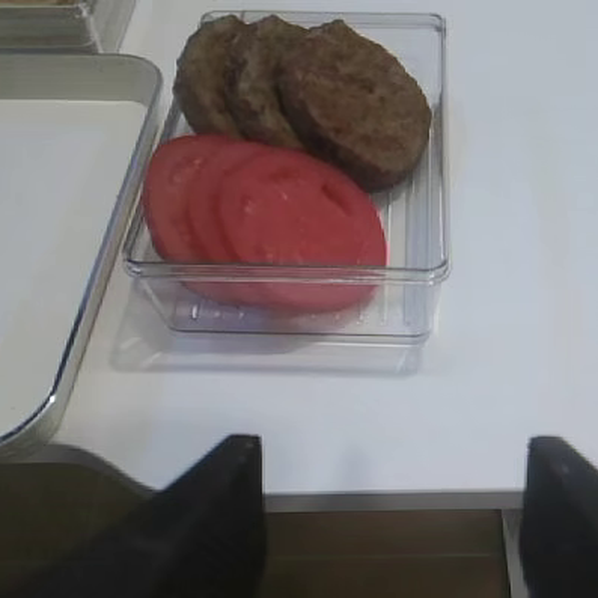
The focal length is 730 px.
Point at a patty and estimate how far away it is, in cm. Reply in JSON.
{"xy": [357, 112], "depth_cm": 35.4}
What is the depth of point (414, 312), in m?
0.338
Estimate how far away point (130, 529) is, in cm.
8.6
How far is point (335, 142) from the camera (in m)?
0.339
